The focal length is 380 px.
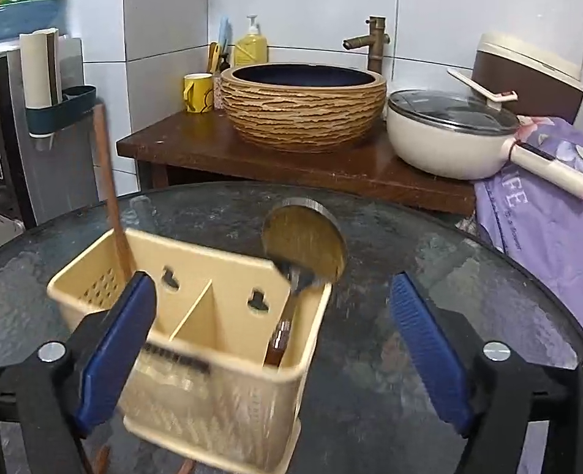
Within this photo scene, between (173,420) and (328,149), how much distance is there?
25.39 inches

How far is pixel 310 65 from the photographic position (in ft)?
3.089

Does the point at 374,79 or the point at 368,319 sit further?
the point at 374,79

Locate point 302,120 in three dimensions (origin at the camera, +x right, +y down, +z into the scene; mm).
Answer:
(23, -221, 695)

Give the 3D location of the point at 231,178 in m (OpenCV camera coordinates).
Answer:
(-0.129, -0.126, 0.804)

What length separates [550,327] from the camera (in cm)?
35.7

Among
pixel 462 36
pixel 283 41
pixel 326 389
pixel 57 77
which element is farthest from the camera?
pixel 283 41

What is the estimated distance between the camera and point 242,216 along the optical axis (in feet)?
1.812

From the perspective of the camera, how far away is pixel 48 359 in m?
0.071

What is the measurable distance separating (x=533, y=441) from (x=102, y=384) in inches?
13.40

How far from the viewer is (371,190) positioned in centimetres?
67.1

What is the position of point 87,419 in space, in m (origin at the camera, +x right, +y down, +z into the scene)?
(-0.042, 0.041, 0.065)

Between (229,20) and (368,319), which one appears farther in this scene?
(229,20)

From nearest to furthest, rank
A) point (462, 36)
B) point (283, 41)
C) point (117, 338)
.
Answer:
point (117, 338) → point (462, 36) → point (283, 41)

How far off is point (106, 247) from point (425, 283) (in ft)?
1.165

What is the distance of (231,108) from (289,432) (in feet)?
2.263

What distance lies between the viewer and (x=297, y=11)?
37.44 inches

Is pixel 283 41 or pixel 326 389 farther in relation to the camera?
pixel 283 41

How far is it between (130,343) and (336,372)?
0.266 m

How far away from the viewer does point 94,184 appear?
982 mm

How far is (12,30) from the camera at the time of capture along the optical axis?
60.5cm

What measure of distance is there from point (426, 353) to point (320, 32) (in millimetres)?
1070

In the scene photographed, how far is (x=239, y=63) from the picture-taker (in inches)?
39.71
